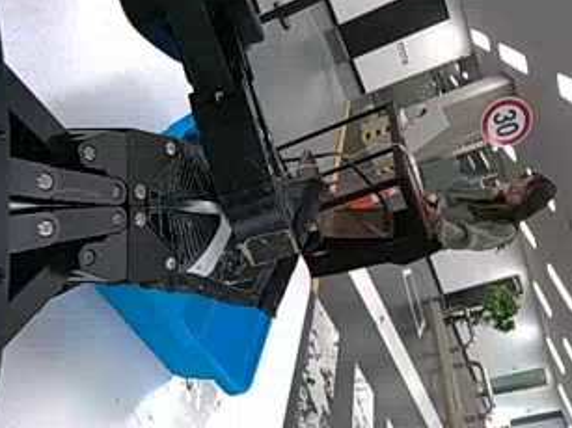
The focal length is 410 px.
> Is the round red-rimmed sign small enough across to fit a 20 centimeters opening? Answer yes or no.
no
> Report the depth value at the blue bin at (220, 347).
44 centimeters
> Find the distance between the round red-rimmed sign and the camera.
353 centimeters
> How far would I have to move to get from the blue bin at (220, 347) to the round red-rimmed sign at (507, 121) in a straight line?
356 centimeters
